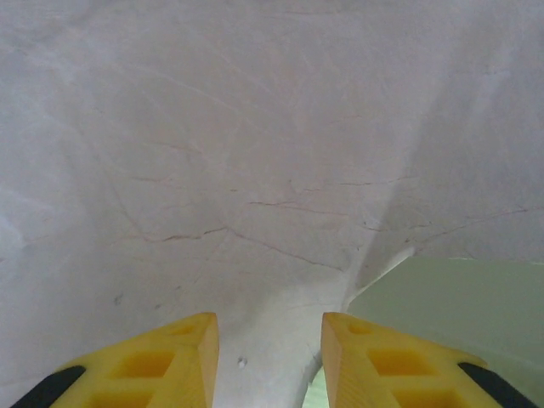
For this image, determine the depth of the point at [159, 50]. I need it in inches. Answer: 6.0
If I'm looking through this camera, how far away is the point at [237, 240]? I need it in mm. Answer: 153
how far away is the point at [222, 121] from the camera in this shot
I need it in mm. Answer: 156
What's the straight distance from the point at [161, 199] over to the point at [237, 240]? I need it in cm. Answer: 3.8
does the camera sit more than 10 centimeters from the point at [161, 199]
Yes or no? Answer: Yes.
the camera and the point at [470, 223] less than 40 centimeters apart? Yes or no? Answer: Yes.
